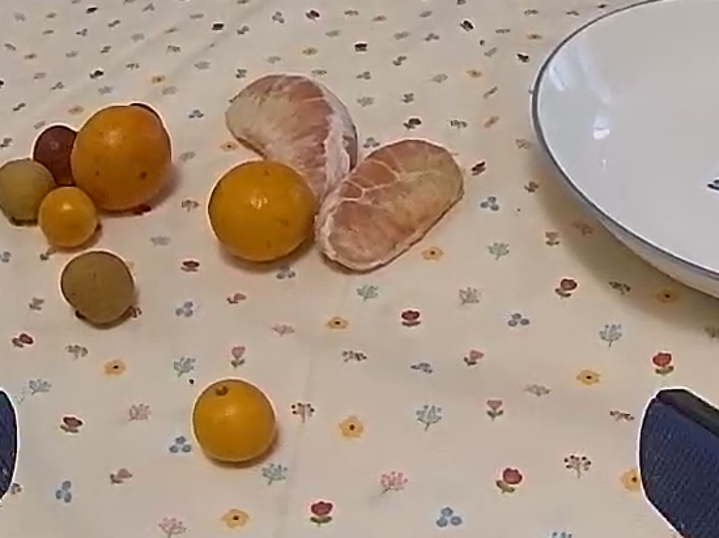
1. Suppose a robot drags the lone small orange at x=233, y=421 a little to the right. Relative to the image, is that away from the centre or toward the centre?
toward the centre
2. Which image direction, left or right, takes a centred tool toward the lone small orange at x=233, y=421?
left
